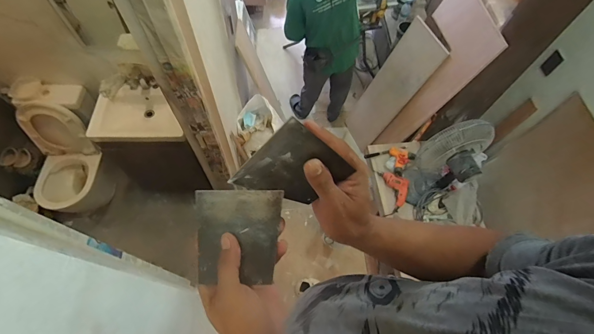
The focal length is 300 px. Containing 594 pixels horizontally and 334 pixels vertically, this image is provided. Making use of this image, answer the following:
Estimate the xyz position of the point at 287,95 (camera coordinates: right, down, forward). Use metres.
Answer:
(-0.090, -0.645, 2.720)

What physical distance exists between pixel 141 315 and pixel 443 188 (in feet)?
5.64

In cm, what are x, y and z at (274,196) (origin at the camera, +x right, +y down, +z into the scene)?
(-2.5, 3.3, 33.2)

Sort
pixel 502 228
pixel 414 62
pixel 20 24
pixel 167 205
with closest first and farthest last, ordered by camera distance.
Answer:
pixel 20 24, pixel 502 228, pixel 414 62, pixel 167 205

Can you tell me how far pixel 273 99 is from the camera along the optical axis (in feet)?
7.40

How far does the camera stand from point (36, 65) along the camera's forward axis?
1738 millimetres

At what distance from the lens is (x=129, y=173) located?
218.7 centimetres

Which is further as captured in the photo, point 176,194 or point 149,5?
point 176,194

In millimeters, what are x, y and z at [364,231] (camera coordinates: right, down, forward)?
(79, 75, 347)

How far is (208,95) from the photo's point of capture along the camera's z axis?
1277 mm

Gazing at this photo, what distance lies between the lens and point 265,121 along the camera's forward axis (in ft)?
6.18

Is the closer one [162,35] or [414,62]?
[162,35]

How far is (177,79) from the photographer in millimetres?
1110

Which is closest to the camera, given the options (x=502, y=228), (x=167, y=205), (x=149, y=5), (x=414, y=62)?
(x=149, y=5)

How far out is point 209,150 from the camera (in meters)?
1.57

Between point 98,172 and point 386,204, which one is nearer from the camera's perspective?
point 386,204

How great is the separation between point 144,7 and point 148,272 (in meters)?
0.73

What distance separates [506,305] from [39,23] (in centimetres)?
210.6

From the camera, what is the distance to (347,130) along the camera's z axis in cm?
266.4

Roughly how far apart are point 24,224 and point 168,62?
782 millimetres

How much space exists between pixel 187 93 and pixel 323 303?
1.01 meters

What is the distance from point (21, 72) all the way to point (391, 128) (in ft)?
8.13

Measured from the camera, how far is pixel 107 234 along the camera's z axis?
223.0 cm
